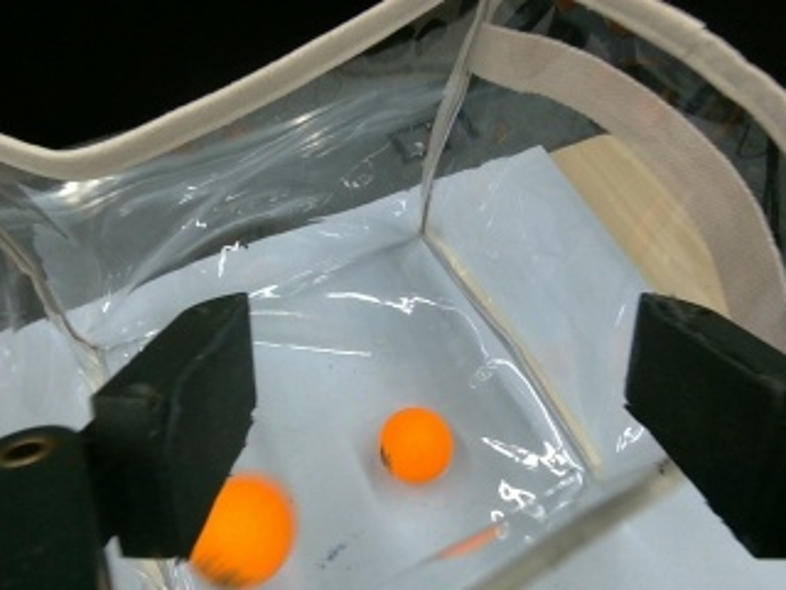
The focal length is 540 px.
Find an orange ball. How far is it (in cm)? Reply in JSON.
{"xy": [418, 446], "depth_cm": 28.8}
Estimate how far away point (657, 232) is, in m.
0.404
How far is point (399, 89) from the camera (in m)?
0.223
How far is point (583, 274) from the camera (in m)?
0.375
